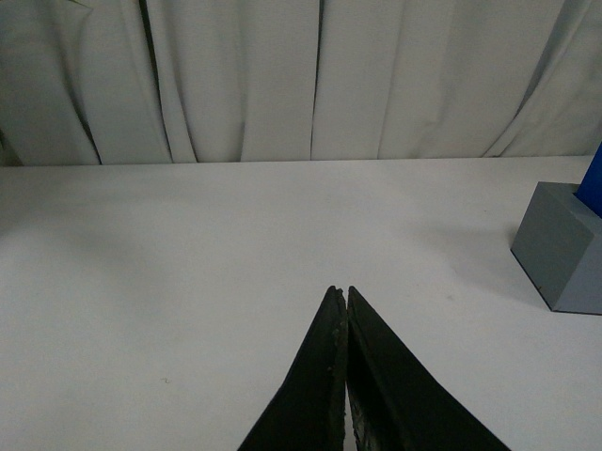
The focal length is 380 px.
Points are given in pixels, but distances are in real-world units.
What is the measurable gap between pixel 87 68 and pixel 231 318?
14.32 inches

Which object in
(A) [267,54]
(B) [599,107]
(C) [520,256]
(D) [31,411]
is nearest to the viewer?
(D) [31,411]

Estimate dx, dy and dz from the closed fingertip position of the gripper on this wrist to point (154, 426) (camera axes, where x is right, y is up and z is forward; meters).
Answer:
(-0.107, -0.111, 0.144)

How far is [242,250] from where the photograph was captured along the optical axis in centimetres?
39.9

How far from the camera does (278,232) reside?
42.8 centimetres

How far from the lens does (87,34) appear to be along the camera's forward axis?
16.81 inches

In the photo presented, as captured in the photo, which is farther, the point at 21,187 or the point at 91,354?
the point at 21,187

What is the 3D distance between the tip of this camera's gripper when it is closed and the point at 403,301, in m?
0.26

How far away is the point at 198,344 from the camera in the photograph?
0.985 ft

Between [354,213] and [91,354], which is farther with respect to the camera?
[354,213]

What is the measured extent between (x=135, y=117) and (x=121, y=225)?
16.3 cm

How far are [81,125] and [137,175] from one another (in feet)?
0.32

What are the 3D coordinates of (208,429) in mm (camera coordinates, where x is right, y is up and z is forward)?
(-61, -131, 245)

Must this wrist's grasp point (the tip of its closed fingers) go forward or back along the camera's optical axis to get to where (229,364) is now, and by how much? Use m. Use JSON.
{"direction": "forward", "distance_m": 0.185}

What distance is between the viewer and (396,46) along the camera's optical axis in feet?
1.52

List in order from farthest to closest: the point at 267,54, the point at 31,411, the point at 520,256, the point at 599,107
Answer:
the point at 599,107 → the point at 267,54 → the point at 520,256 → the point at 31,411

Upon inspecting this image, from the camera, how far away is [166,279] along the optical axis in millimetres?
358

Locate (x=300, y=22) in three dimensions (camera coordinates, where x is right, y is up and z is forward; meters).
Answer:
(0.000, 0.245, 0.436)

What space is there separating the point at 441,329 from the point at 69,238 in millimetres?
392

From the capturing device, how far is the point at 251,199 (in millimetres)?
486

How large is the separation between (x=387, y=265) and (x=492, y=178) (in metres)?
0.29

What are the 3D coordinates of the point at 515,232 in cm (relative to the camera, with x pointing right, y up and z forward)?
(24.7, -0.2, 42.9)

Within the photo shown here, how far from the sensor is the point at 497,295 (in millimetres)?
350

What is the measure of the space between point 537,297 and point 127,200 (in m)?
0.47

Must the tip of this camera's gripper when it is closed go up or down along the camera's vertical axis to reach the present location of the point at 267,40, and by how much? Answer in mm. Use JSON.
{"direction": "up", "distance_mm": 247}

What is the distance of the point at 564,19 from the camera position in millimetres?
467

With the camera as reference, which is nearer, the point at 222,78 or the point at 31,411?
the point at 31,411
